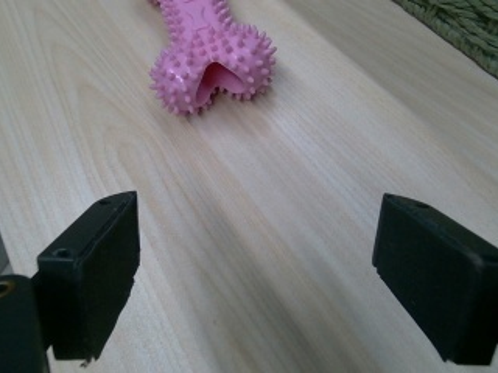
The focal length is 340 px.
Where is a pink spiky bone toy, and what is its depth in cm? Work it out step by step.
Location: (215, 58)
Edges: (159, 57), (271, 57)
Size in pixels = 271 − 159 = 112 px
Real size ≈ 5.1 cm
Distance from the camera = focal length × real size / size in pixels = 340 × 5.1 / 112 = 15.5 cm
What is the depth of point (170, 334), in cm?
13.2
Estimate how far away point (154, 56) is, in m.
0.192
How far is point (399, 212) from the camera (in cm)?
8.3
